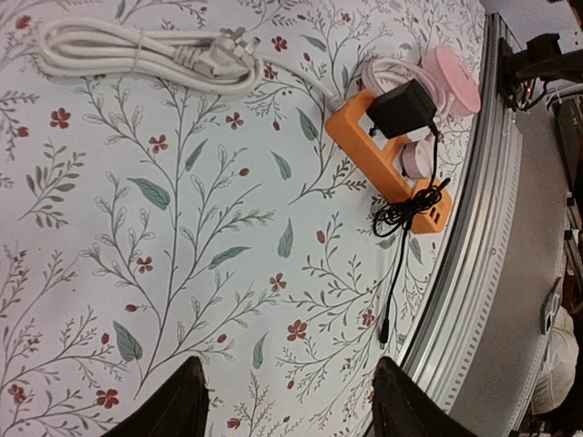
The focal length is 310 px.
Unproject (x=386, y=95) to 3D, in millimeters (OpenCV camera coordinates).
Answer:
(83, -101, 243)

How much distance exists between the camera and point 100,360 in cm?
17.8

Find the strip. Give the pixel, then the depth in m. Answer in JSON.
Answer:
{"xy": [387, 165], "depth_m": 0.263}

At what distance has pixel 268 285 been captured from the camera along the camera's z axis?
24.0 centimetres

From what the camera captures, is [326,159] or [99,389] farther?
[326,159]

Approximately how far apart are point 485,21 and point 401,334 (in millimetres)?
656

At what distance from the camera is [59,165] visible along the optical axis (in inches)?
6.90

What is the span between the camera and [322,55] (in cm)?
27.8

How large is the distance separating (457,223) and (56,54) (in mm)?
448

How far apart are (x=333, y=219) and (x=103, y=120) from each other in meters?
0.204

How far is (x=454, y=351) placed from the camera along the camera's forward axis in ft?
1.120

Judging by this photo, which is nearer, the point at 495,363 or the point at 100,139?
the point at 100,139

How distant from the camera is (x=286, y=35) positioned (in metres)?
0.262

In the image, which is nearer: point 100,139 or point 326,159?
point 100,139

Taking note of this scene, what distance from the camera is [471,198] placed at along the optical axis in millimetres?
375

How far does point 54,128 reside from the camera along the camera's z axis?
0.569 ft

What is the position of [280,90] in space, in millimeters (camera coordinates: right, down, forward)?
(-8, -106, 255)

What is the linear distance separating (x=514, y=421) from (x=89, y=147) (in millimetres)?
888
